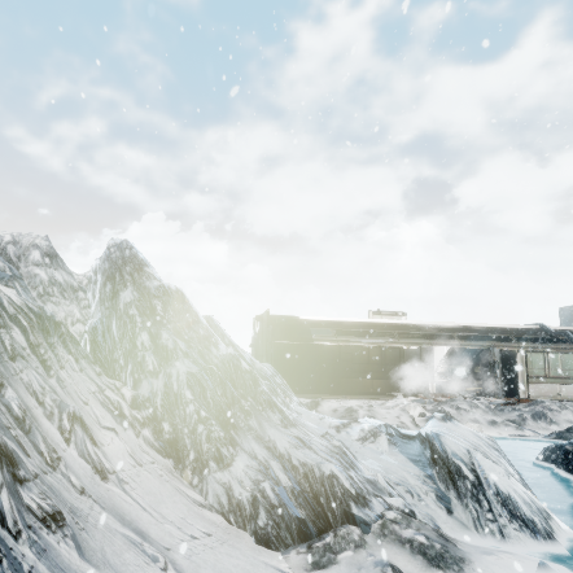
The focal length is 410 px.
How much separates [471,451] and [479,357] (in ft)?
94.3

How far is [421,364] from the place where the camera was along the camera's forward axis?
916 inches

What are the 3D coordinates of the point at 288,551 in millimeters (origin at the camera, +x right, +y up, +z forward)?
(7, -3314, 4983)

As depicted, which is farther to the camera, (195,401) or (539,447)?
(539,447)

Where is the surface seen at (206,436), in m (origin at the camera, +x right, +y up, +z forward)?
(-1.25, -2.34, 6.16)

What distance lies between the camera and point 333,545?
496 centimetres

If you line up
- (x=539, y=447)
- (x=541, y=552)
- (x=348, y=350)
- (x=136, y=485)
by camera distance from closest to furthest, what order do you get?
(x=136, y=485), (x=541, y=552), (x=539, y=447), (x=348, y=350)

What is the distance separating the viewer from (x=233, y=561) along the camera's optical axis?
4.29 meters

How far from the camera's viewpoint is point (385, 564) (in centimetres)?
469

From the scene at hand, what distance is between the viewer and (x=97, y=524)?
132 inches

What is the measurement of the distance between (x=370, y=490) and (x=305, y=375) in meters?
15.9

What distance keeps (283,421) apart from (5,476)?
4.95 meters

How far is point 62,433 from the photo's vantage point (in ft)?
13.5

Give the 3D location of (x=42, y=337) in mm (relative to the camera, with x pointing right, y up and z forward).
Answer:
(-3413, -731, 5391)

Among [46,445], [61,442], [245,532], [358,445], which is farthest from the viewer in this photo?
[358,445]

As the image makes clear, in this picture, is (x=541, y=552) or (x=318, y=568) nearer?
(x=318, y=568)

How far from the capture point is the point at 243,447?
20.6 ft

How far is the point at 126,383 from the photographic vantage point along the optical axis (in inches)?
289

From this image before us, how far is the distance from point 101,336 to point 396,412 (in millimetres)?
12606

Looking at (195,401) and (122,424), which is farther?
(195,401)

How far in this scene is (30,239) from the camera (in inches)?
391

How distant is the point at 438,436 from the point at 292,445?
2735mm

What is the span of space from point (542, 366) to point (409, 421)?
13.0 meters
